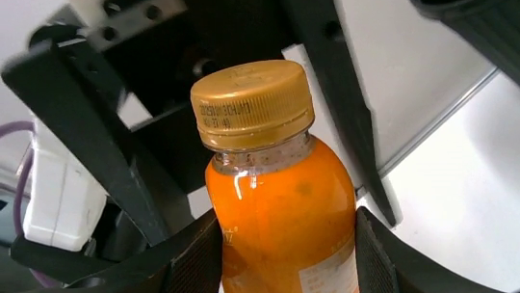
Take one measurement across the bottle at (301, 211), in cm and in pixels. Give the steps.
Physical size ≈ 4.7 cm
Edges: (221, 225), (354, 202)
Size in pixels = sqrt((354 - 221)^2 + (225 - 202)^2) = 135 px
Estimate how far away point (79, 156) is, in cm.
14.5
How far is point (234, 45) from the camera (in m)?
0.16
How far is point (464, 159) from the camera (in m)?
0.59
